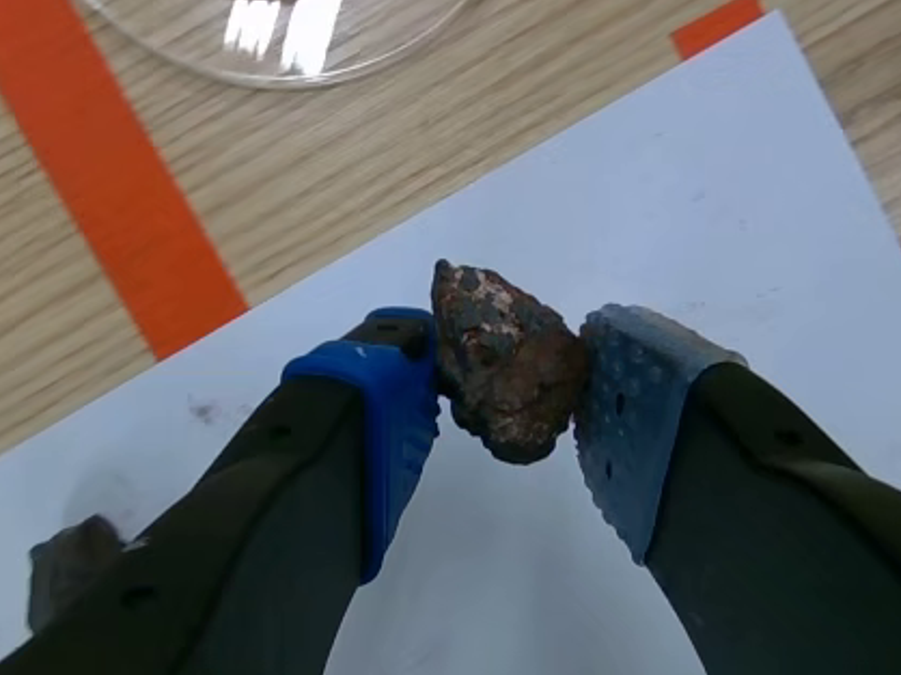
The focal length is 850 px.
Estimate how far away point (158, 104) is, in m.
0.156
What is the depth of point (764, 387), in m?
0.108
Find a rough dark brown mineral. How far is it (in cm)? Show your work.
Pixel: (511, 363)
Opposite edges: (455, 417), (532, 297)
Size in the image = sqrt((532 - 455)^2 + (417 - 297)^2) = 143 px
Physical size ≈ 2.3 cm
Distance from the camera = focal length * physical size / size in the image = 850 * 2.3 / 143 = 13.7 cm
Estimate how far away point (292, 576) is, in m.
0.097
